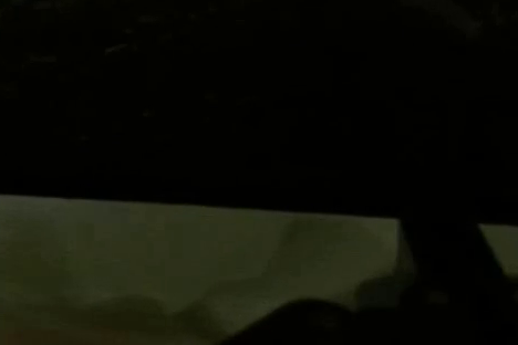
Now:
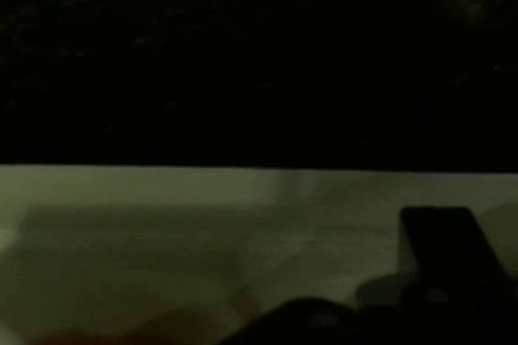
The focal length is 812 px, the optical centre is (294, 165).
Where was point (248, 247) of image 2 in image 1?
[210, 308]
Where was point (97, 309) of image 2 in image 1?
out of view
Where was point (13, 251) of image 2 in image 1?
out of view
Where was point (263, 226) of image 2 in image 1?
[228, 283]
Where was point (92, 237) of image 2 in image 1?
[44, 290]
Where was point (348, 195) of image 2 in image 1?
[322, 245]
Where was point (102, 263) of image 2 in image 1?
[55, 318]
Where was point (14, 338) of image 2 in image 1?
out of view
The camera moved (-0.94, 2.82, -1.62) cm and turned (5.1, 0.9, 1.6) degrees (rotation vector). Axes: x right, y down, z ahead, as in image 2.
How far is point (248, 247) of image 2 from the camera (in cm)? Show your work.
Same point in image 1: (210, 308)
Lens distortion: small
Without the rotation = (210, 308) rotated by (-5.1, -0.9, -1.6) degrees = (200, 387)
Disparity in y = 387 - 247 = 140 px
Pixels from centre = 387 - 165 = 222 px
Depth = (focal length * move down - pixels from centre * move ahead) / disparity = (812 * 2.82 - 222 * (-1.62)) / 140 = (2289.84 - (-359.64)) / 140 = 2649.48 / 140 = 18.9 cm
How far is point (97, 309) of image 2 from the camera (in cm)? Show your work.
Same point in image 1: out of view, so can't triangulate
Depth by eye ~ 19.7 cm
